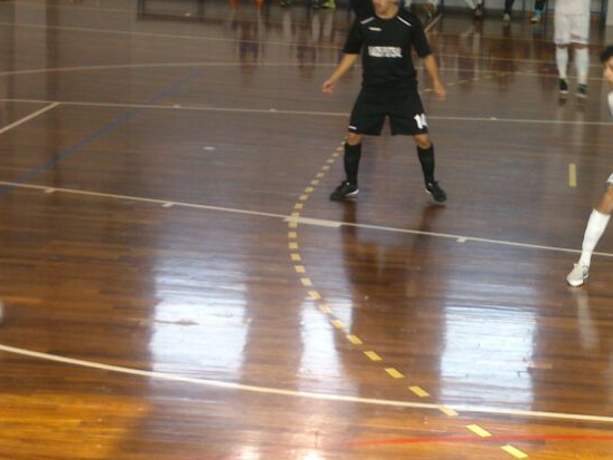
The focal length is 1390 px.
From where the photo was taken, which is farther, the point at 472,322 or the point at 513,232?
the point at 513,232

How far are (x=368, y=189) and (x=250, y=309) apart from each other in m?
3.29

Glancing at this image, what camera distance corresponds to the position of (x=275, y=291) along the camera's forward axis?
8.88 meters

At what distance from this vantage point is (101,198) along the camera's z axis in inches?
438

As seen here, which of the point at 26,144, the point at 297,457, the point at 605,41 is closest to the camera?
the point at 297,457

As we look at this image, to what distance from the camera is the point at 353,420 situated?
688 centimetres

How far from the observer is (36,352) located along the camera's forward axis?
7787 millimetres

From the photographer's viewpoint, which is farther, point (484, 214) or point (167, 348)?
point (484, 214)

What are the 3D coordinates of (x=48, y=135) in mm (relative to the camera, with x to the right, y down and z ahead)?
(-2339, -875, 13363)

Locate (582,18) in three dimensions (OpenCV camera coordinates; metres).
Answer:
(3.36, -2.59, 16.76)

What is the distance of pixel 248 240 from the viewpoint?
10.0m

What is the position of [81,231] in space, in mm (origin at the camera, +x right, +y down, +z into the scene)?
(-1557, 5, 10201)

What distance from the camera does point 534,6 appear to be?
960 inches

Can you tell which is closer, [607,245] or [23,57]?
[607,245]

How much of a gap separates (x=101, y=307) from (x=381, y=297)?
1.68 meters

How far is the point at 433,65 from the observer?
10.8 meters

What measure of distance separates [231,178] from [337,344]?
4.14 meters

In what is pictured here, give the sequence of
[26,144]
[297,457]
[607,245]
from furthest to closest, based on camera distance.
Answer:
[26,144], [607,245], [297,457]

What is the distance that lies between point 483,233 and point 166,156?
3477 millimetres

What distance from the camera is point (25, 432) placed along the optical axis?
22.1ft

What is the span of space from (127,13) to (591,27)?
8.00 metres

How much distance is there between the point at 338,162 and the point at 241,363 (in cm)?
516

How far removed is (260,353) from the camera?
307 inches
